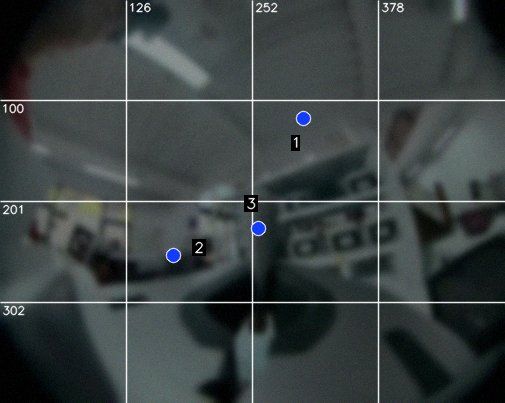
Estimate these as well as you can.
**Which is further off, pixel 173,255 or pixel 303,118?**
Pixel 173,255.

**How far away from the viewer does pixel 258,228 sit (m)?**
0.09 m.

